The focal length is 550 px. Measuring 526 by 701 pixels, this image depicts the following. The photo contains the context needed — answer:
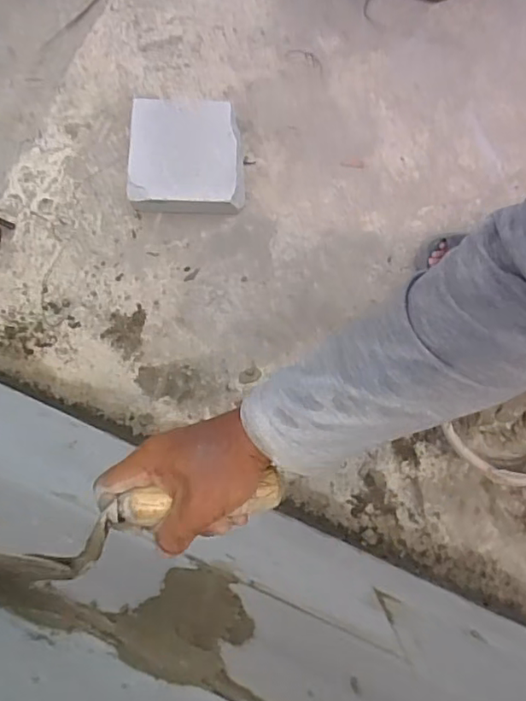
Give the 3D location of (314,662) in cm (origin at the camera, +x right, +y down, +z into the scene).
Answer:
(4.6, 25.0, 48.8)

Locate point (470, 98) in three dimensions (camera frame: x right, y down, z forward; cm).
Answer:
(43.6, -53.4, 106.1)

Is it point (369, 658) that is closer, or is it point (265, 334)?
point (369, 658)

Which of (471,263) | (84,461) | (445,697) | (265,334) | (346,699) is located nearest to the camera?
(471,263)

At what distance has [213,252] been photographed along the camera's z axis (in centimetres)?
106.6

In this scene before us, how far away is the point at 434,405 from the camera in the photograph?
341 mm

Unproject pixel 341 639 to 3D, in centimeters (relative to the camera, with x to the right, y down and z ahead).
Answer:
(7.9, 27.3, 57.0)

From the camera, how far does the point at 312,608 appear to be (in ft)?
2.024

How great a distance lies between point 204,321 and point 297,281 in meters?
0.195

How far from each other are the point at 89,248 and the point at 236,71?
18.98 inches

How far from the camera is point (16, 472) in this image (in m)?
0.623

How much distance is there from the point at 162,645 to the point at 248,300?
28.32 inches

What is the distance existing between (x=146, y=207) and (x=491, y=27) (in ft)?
2.700

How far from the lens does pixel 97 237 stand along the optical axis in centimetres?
108.9

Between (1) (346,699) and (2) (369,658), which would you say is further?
(2) (369,658)

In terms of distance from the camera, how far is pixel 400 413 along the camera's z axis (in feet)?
1.141

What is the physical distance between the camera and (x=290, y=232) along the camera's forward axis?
3.477ft

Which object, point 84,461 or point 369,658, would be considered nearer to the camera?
point 369,658

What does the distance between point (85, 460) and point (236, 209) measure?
53.8 centimetres

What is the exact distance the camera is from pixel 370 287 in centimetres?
105.5

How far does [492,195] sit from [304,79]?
461mm

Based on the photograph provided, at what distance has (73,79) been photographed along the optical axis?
1.132 meters

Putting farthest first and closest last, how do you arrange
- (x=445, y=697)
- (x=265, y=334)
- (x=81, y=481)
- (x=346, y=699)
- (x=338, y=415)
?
(x=265, y=334) > (x=81, y=481) > (x=445, y=697) > (x=346, y=699) > (x=338, y=415)
